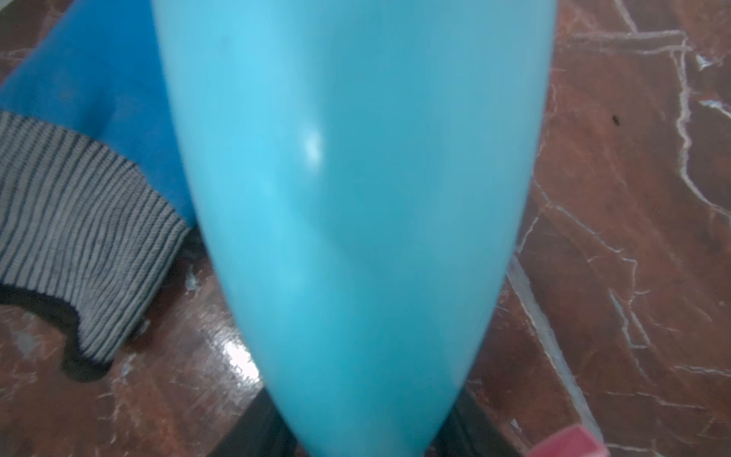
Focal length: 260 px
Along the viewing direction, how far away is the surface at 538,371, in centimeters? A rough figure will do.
10

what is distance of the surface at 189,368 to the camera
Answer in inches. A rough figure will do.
4

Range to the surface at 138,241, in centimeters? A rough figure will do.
9

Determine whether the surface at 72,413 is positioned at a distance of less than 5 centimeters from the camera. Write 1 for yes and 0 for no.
0

